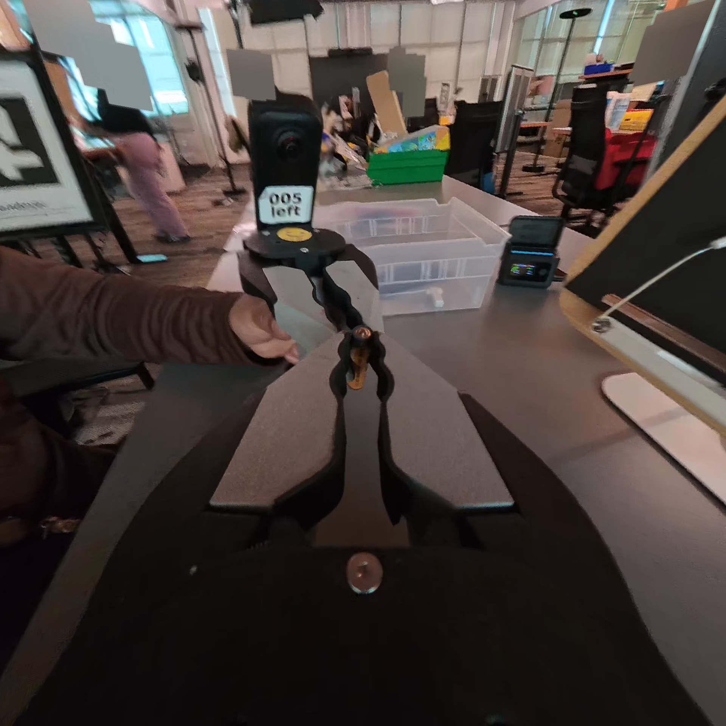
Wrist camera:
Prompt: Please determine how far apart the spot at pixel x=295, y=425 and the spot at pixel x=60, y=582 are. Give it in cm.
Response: 23.9 centimetres

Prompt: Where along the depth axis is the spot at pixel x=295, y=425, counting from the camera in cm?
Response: 8.3 centimetres

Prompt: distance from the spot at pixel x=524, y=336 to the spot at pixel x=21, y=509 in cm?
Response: 54.2 centimetres

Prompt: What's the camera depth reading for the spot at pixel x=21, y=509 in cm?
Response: 27.3 centimetres

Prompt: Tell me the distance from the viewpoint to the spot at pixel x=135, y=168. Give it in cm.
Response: 257.0 centimetres

